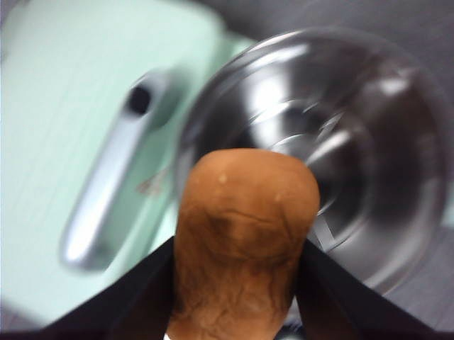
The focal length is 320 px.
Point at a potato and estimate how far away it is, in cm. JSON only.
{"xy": [250, 207], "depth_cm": 9.6}
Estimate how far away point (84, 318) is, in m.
0.07
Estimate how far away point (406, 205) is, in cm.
19.0
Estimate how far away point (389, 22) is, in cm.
32.1
